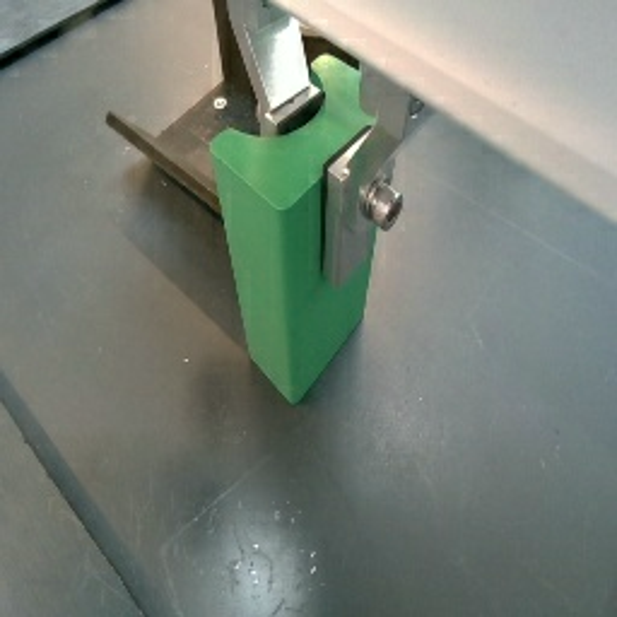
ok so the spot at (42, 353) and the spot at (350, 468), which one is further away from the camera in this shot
spot at (42, 353)
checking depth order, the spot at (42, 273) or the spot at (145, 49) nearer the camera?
spot at (42, 273)
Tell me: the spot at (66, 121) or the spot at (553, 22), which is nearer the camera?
spot at (553, 22)
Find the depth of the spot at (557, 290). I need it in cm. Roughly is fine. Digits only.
22
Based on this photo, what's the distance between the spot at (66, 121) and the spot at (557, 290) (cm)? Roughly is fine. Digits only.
36
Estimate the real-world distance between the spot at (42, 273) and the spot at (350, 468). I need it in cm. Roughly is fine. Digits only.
20
